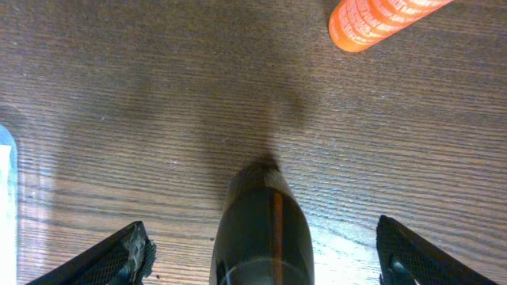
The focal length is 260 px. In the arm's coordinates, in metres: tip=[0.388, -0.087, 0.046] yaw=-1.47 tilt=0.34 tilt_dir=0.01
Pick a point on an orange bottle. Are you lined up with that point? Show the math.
Orange bottle: at (367, 20)
Where the gripper would land: (250, 235)
Error right in the image ≈ 0.047 m
Error up in the image ≈ 0.083 m
Image right, in the arm's axes = (cos(yaw), sin(yaw)) = (cos(-1.47), sin(-1.47)) = (0.101, -0.995)
Image up, in the arm's axes = (-sin(yaw), cos(yaw)) = (0.995, 0.101)
Move = error right × image right + error up × image up = 0.047 × (0.101, -0.995) + 0.083 × (0.995, 0.101) = (0.087, -0.038) m
Target = tip + move = (0.388, -0.087) + (0.087, -0.038) = (0.475, -0.125) m
Distance to move = √(0.087² + (-0.038)²) = 0.095 m
Lined up (within 0.02 m)? 0.095 ≥ 0.02, so no
